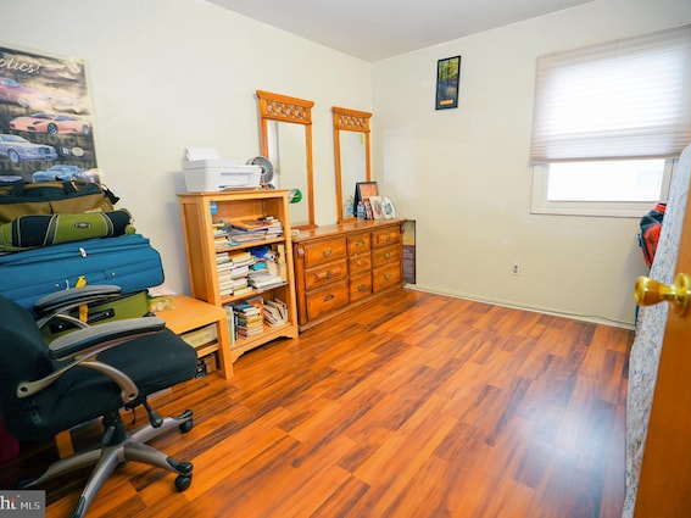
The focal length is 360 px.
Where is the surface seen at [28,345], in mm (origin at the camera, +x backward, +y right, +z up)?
(-1107, -949, -259)

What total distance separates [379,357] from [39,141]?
7.60 feet

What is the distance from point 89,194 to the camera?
6.39 ft

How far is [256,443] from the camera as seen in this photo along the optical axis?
171 centimetres

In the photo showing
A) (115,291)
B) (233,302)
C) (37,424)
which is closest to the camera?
(37,424)

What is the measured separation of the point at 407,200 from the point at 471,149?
2.72ft

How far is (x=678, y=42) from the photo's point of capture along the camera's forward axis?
7.70 feet

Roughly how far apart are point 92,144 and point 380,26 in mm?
2281

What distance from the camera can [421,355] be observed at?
2498mm

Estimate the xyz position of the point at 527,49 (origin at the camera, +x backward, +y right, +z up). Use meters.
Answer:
(-2.93, 1.47, 1.70)

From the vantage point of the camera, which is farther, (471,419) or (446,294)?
(446,294)

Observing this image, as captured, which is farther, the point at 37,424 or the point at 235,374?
the point at 235,374

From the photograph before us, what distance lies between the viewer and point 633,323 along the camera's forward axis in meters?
2.78

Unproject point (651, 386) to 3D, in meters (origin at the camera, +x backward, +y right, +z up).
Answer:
(-1.05, 0.89, -0.37)

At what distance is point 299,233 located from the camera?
3.01 metres

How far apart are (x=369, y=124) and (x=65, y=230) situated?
10.0ft

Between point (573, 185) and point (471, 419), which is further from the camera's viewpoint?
point (573, 185)

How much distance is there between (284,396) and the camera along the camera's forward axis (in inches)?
81.6

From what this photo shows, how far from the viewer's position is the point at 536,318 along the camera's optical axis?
3071 millimetres

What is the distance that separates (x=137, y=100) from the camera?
88.7 inches

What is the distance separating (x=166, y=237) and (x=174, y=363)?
51.1 inches

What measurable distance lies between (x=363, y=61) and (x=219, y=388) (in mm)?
3411

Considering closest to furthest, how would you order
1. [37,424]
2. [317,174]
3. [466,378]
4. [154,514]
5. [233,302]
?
1. [37,424]
2. [154,514]
3. [466,378]
4. [233,302]
5. [317,174]
